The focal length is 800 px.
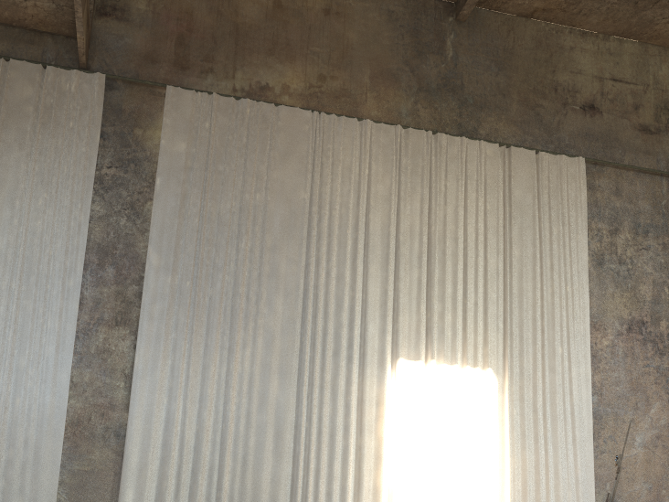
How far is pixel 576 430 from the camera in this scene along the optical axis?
13.4 m

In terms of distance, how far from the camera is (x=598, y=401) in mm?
13961

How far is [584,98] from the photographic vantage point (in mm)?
16266

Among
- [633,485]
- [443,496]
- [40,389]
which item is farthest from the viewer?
[633,485]

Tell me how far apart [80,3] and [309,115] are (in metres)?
4.04

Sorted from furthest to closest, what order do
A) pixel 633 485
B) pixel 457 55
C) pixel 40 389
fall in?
1. pixel 457 55
2. pixel 633 485
3. pixel 40 389

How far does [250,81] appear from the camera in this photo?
1453 cm

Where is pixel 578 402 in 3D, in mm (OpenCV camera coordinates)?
(4179, 2585, 13659)

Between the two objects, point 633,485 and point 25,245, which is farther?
point 633,485

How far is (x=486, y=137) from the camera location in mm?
15364

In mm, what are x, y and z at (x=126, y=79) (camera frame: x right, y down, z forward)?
(-3426, -2777, 13813)

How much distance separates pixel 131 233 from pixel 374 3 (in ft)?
21.1

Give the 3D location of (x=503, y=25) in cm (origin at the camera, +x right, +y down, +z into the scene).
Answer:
(319, -421, 1639)

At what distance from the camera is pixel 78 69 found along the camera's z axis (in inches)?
537

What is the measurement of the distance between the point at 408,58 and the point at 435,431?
22.6ft

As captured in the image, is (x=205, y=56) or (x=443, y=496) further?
(x=205, y=56)

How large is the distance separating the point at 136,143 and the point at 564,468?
889 centimetres

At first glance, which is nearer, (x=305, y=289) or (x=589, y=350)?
(x=305, y=289)

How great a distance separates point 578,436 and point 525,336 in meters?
1.90

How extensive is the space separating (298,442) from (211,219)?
3857 millimetres

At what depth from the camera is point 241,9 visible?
1501cm

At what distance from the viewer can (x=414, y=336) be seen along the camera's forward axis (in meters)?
13.4

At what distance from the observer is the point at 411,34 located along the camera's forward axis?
1576cm
